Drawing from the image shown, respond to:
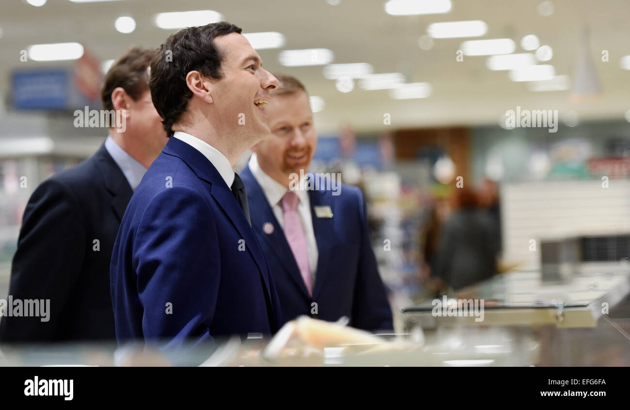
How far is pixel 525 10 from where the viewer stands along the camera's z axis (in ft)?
25.7

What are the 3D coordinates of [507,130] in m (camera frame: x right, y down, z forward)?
(4.56, -1.75, 15.33)

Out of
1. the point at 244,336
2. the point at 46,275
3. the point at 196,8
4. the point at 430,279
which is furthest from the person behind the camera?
the point at 430,279

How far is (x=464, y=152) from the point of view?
15562 millimetres

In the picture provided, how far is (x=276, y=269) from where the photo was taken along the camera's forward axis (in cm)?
172

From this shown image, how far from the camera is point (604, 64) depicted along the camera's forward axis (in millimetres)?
11000

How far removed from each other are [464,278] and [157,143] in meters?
4.42

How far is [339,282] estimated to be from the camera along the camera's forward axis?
72.1 inches

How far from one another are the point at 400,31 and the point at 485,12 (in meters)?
1.18

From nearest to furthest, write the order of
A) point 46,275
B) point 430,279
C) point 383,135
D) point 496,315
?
point 46,275 < point 496,315 < point 430,279 < point 383,135

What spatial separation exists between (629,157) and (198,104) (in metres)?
12.8

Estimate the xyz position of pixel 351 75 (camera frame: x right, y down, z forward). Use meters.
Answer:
(0.61, -2.17, 10.88)

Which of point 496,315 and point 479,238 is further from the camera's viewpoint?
point 479,238

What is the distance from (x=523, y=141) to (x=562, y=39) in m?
6.53

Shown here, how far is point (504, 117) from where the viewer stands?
14.4 metres

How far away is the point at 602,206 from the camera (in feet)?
25.4

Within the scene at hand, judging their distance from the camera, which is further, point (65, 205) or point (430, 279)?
point (430, 279)

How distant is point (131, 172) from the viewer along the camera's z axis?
62.1 inches

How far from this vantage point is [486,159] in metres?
15.6

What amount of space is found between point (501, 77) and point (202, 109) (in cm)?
1157

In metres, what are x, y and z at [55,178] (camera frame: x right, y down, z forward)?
(-0.63, -0.06, 1.57)

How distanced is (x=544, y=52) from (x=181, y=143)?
9.71m
